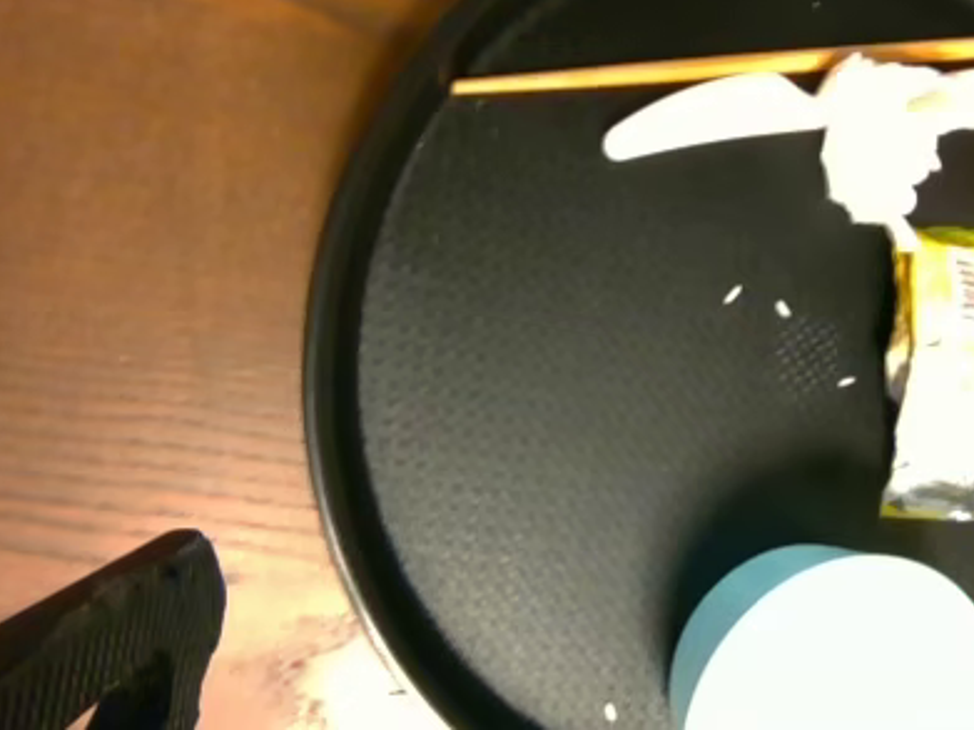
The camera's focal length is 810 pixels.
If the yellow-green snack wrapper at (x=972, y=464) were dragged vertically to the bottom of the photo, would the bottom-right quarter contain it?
yes
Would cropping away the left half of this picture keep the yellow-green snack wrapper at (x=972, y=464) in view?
yes
